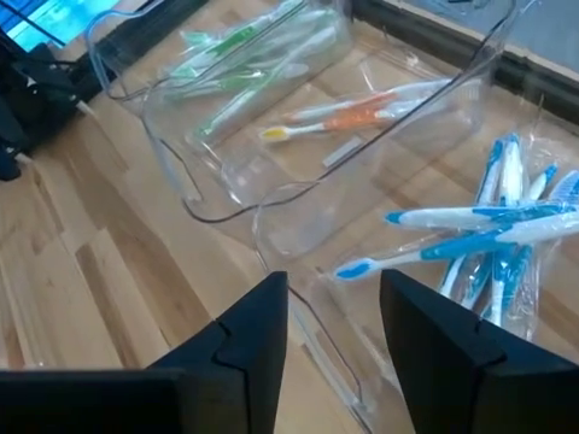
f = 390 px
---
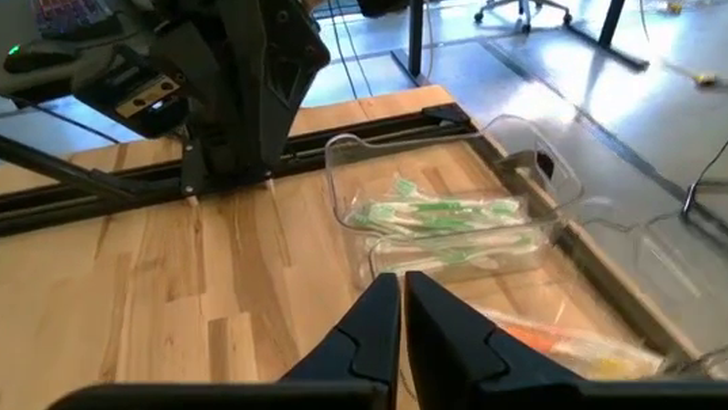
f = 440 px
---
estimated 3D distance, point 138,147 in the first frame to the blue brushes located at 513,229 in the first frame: 404 mm.
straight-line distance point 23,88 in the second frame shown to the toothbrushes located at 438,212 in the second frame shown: 754 mm.
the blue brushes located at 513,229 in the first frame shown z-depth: 235 mm.
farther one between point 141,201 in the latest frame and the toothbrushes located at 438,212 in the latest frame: Point 141,201 in the latest frame.
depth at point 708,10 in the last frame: 3428 mm.
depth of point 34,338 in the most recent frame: 450 mm.
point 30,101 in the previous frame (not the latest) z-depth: 515 mm.
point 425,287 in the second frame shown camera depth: 93 mm.
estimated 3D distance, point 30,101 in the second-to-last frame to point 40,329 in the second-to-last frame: 302 mm.
